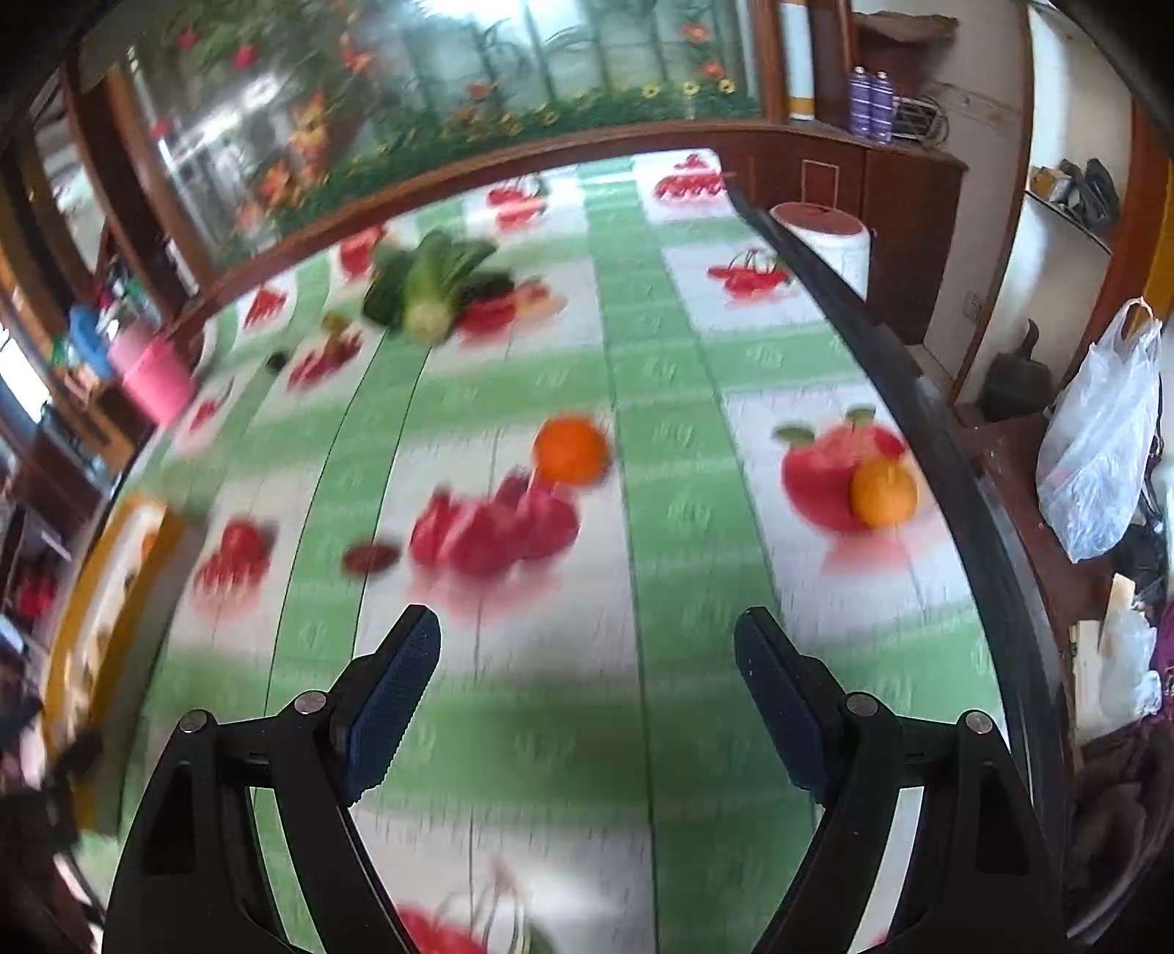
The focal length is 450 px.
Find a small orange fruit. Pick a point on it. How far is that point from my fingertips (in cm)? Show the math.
Where the fingertips would meet: at (586, 614), depth ≈ 12.9 cm
Small orange fruit: at (572, 452), depth ≈ 19.8 cm
Ahead = object depth - fingertip depth = 19.8 - 12.9 = 6.9 cm
Right of the fingertips ≈ -0.6 cm
Down from the fingertips ≈ -5.3 cm
Straight-line distance = √(ahead² + right² + down²) = √(6.9² + (-0.6)² + (-5.3)²) = 8.7 cm
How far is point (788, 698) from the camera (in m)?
0.077
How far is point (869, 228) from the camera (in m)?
0.899
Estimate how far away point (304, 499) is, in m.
0.253
